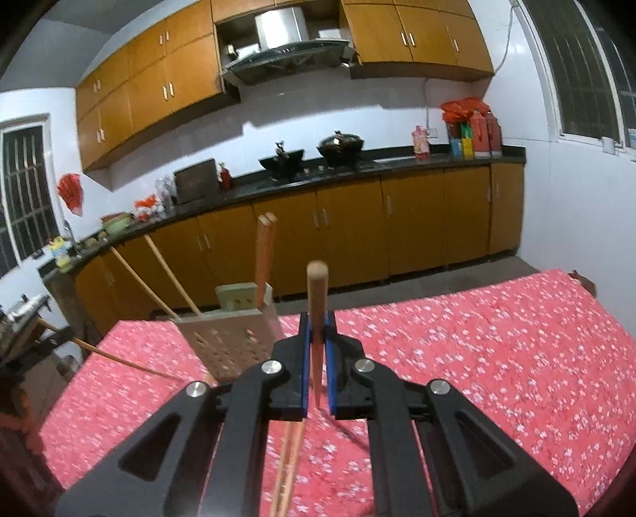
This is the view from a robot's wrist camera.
Q: Which one is deeper in the image, the spot at pixel 289,440 or the spot at pixel 200,253?
A: the spot at pixel 200,253
Q: Which one is deeper in the image, the spot at pixel 337,110 or the spot at pixel 416,181?
A: the spot at pixel 337,110
Q: Which one is deeper in the image, the spot at pixel 427,244 or the spot at pixel 415,366?
A: the spot at pixel 427,244
